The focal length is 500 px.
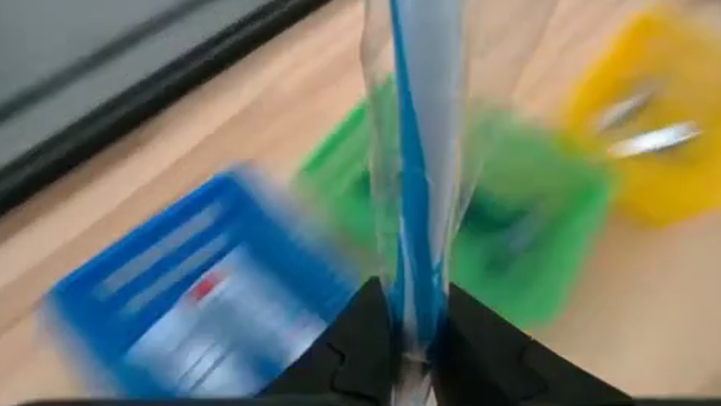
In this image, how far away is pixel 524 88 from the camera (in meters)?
0.40

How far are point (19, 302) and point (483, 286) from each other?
271mm

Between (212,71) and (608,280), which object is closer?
(608,280)

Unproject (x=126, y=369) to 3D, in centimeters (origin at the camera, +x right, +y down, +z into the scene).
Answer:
(-11.7, 8.3, 24.6)

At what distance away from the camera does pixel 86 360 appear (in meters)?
0.22

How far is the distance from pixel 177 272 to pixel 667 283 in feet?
1.00

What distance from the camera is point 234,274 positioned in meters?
0.29

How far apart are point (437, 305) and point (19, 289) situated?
11.46 inches

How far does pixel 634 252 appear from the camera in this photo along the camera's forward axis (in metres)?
0.33

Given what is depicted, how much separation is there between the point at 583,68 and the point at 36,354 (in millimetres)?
439

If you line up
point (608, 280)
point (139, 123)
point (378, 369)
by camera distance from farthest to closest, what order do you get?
point (139, 123), point (608, 280), point (378, 369)

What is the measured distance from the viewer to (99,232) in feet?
1.01

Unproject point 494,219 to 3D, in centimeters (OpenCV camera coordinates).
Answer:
(8.8, 1.1, 32.7)

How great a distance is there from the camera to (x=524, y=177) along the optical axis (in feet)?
1.04

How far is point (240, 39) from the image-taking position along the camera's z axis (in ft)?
1.25

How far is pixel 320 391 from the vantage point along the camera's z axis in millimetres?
60

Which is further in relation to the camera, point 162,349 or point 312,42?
point 312,42

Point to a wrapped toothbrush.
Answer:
[417, 120]
